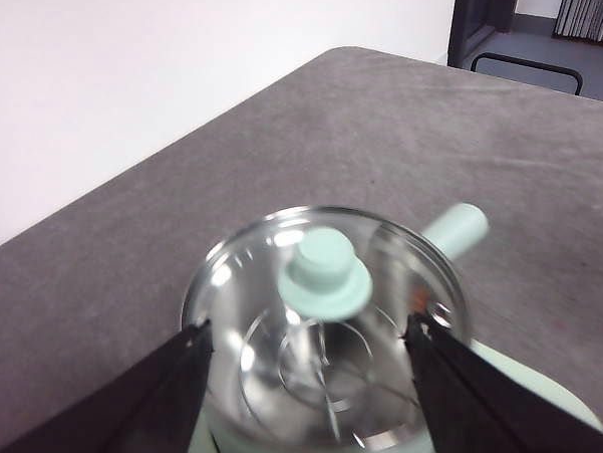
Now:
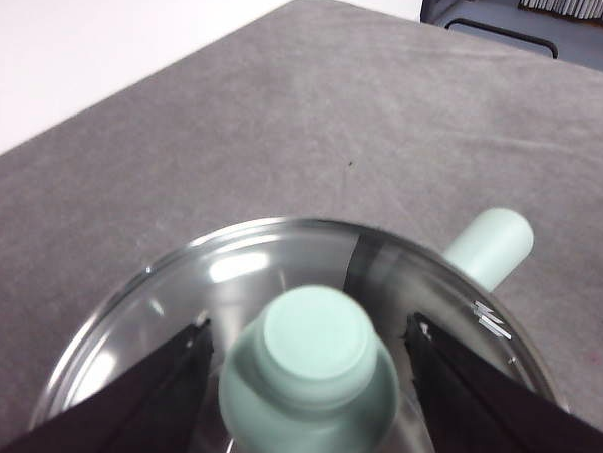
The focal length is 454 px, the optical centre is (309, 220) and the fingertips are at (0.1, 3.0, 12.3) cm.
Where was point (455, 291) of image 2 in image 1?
[419, 249]
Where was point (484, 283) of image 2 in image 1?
[444, 250]
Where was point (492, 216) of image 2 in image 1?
[458, 208]
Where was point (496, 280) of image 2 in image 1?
[455, 250]
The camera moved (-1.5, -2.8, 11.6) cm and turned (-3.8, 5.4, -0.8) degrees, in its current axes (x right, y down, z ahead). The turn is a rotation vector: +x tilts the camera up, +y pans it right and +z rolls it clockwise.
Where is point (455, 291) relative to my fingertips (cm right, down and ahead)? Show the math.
In image 1: (419, 249)
Lens distortion: small
With the camera's turn undone = (419, 249) rotated by (3.8, -5.4, 0.8) degrees = (374, 220)
Disparity in x = 374 - 455 = -81 px
Pixels from centre = 374 - 309 = 65 px
Depth = (focal length × move right - pixels from centre × move ahead) / disparity = (454 × (-1.5) - 65 × 11.6) / (-81) = (-681 - 754) / (-81) = -1435 / (-81) = 17.7 cm
Right of the camera = (x - centre x) × depth / focal length = (455 - 309) × 17.7 / 454 = 5.7 cm
Down from the camera = (y - centre y) × depth / focal length = (291 - 220) × 17.7 / 454 = 2.8 cm
Offset = (right, down, depth) - fingertips = (5.7, 2.8, 17.7) - (0.1, 3.0, 12.3) = (5.6, -0.2, 5.4) cm
Would closing now pinch that exact spot? no
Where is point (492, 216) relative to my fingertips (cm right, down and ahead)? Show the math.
In image 1: (458, 208)
Lens distortion: small
With the camera's turn undone = (458, 208) rotated by (3.8, -5.4, 0.8) degrees = (413, 180)
Disparity in x = 413 - 492 = -79 px
Pixels from centre = 413 - 309 = 104 px
Depth = (focal length × move right - pixels from centre × move ahead) / disparity = (454 × (-1.5) - 104 × 11.6) / (-79) = (-681 - 1206.4) / (-79) = -1887.4 / (-79) = 23.9 cm
Right of the camera = (x - centre x) × depth / focal length = (492 - 309) × 23.9 / 454 = 9.6 cm
Down from the camera = (y - centre y) × depth / focal length = (216 - 220) × 23.9 / 454 = -0.2 cm
Offset = (right, down, depth) - fingertips = (9.6, -0.2, 23.9) - (0.1, 3.0, 12.3) = (9.5, -3.2, 11.6) cm
Would closing now pinch that exact spot? no
